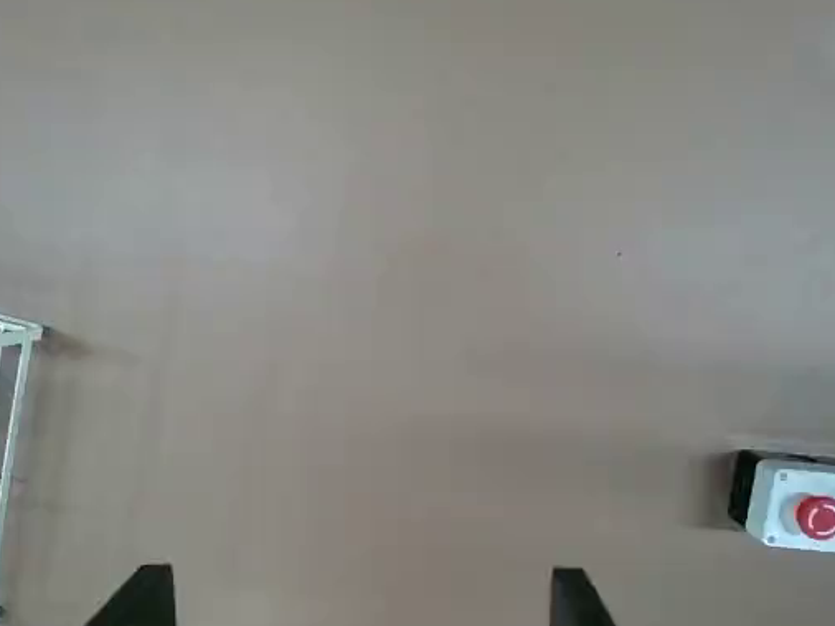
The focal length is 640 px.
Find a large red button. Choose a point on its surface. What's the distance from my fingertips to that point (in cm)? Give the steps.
Where the fingertips would meet: pixel (366, 577), depth ≈ 15.6 cm
Large red button: pixel (820, 516), depth ≈ 54.2 cm
Ahead = object depth - fingertip depth = 54.2 - 15.6 = 38.6 cm
Right of the fingertips ≈ 36.7 cm
Down from the fingertips ≈ 7.5 cm
Distance = sqrt(ahead^2 + right^2 + down^2) = sqrt(38.6^2 + 36.7^2 + 7.5^2) = 53.8 cm
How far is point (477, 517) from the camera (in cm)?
63.3
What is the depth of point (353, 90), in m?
0.58
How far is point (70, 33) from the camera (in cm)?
57.2
